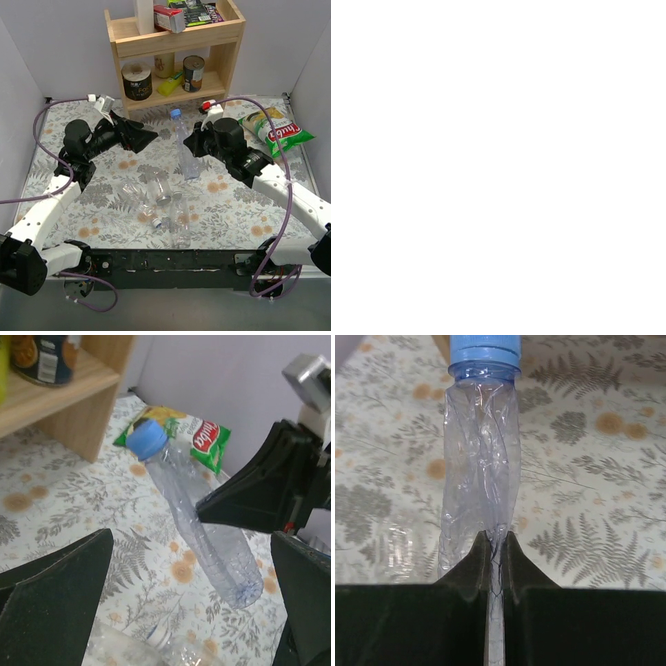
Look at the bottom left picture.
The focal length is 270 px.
remaining stroke from the jaw tips to the bottle at column 209, row 542 (cm) ... 6.2
the bottle at column 209, row 542 left/right from fingers (cm; positive means right) ... 1.7
